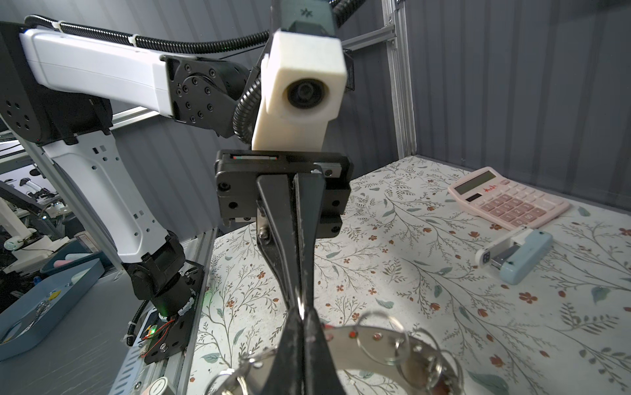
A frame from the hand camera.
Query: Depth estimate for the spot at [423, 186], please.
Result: 58.1 centimeters.
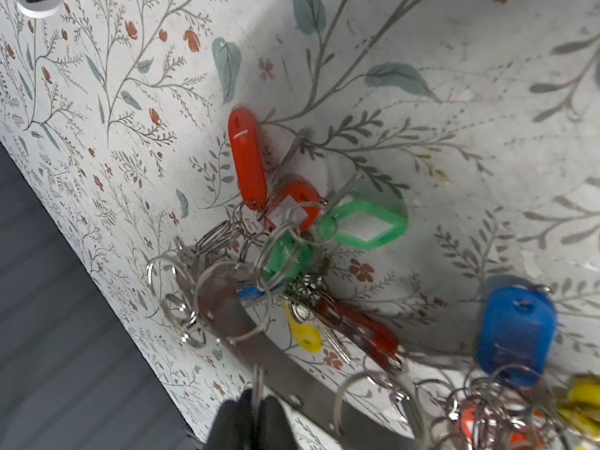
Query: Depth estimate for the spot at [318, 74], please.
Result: 16.6 centimeters.
